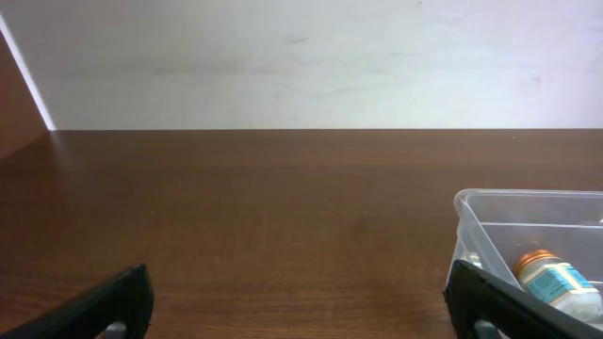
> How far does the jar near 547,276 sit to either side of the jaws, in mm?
202 mm to the right
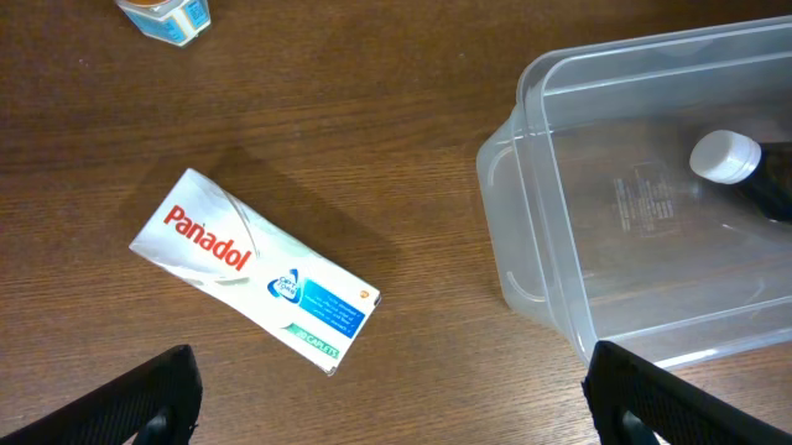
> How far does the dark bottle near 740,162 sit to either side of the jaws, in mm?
208 mm to the right
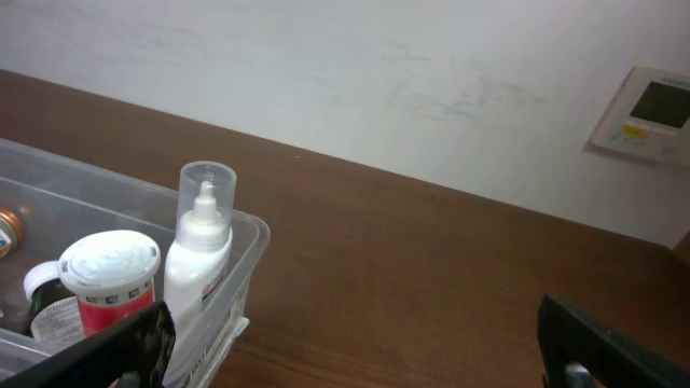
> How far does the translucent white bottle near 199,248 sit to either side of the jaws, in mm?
77 mm to the left
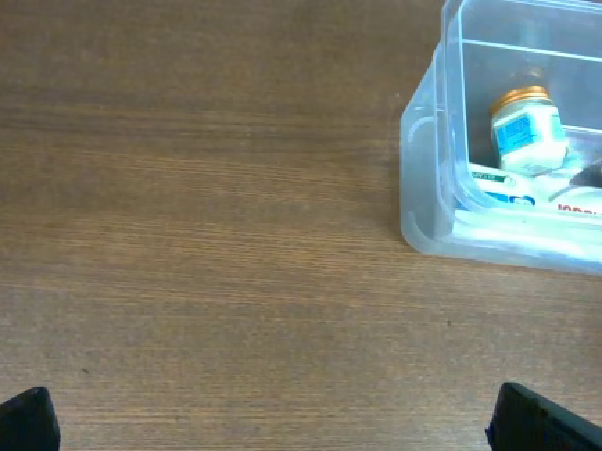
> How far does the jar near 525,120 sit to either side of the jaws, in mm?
159 mm to the right
